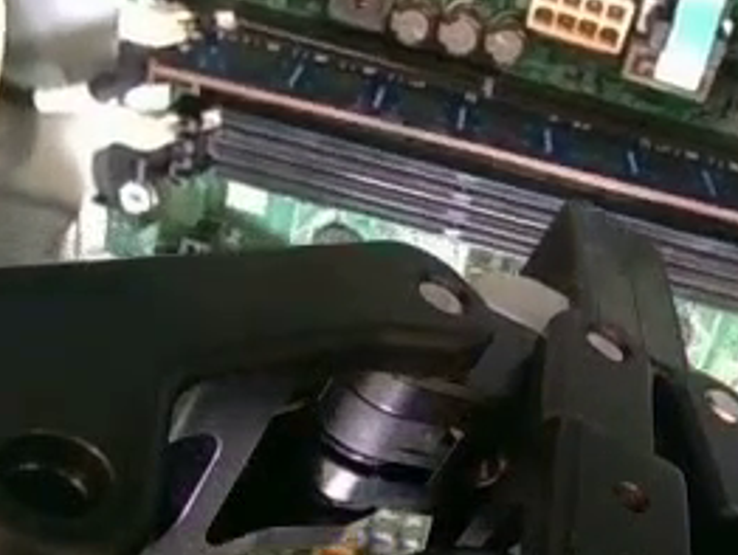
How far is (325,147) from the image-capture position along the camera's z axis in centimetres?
22.9

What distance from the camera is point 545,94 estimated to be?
21.3 centimetres

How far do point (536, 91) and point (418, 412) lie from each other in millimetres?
119

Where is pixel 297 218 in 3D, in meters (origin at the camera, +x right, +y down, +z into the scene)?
(-0.014, -0.013, 0.244)

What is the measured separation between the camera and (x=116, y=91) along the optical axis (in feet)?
0.726

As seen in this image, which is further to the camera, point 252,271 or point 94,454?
point 252,271

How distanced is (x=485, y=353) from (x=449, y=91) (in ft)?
0.330

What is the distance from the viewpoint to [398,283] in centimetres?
11.2

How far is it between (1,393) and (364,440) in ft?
0.130

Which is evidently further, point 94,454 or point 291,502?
point 291,502

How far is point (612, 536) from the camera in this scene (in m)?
0.083

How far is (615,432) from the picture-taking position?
10.2 cm

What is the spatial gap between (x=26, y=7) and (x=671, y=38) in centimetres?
13.2

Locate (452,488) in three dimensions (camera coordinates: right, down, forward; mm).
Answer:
(8, 21, 111)

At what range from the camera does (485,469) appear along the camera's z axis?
10.9 centimetres

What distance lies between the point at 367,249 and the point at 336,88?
0.090 metres

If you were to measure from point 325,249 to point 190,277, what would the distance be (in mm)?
17

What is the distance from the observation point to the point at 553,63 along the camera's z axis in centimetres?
21.5

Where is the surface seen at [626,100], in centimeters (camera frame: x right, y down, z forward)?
(5.1, -3.5, 21.7)

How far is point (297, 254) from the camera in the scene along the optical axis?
0.108 metres
